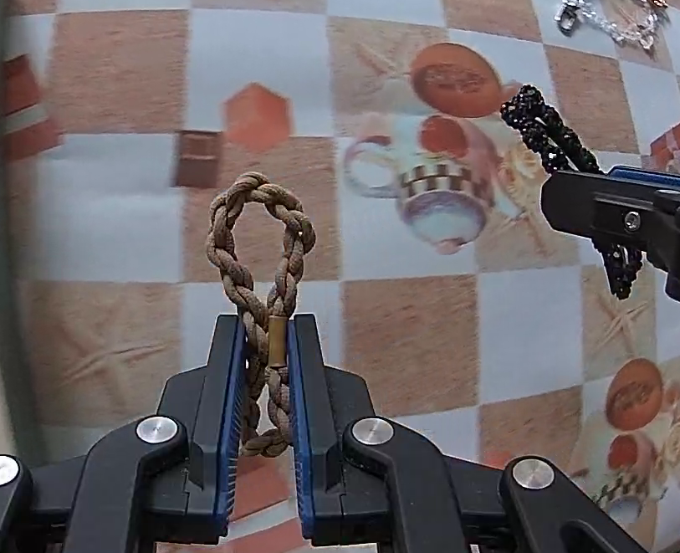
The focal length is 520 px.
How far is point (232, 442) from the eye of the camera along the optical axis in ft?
0.277

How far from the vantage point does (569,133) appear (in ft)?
0.535

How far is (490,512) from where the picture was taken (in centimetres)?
7.5

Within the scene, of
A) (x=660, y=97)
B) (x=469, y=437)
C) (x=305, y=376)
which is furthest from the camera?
(x=660, y=97)

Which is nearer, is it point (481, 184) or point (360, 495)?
point (360, 495)

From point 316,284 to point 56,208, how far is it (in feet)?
0.378

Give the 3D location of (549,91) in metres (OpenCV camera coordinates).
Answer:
(0.121, -0.099, 0.262)

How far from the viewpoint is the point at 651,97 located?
28.8cm

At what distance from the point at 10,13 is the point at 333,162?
0.176 meters

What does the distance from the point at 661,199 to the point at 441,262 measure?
4.97 inches

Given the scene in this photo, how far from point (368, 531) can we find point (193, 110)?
0.188 metres

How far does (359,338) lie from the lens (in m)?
0.222

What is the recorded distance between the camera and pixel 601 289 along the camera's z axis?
0.852ft

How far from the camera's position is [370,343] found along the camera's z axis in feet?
0.731

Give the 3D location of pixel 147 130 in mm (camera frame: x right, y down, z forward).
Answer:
(-82, -62, 204)

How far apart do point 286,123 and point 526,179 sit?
0.126 metres

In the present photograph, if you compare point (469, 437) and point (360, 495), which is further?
point (469, 437)

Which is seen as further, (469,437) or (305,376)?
(469,437)

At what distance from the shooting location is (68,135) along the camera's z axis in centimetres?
19.5

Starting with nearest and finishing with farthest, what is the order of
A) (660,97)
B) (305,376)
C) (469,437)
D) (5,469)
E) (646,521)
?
(5,469) → (305,376) → (469,437) → (646,521) → (660,97)

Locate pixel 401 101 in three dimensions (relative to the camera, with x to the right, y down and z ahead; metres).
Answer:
(0.031, -0.082, 0.236)

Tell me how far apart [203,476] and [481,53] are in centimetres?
25.0

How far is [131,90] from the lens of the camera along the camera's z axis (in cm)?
20.3
